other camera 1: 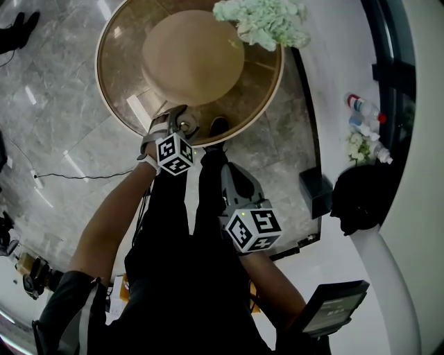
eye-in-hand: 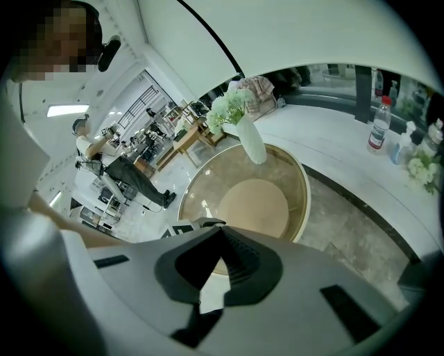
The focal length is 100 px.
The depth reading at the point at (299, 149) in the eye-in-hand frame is 0.583 m.
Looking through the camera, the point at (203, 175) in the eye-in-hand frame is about 0.687 m away.
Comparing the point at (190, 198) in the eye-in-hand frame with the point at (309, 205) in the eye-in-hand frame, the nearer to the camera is the point at (309, 205) in the eye-in-hand frame.
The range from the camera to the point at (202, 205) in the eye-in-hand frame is 0.670 m.
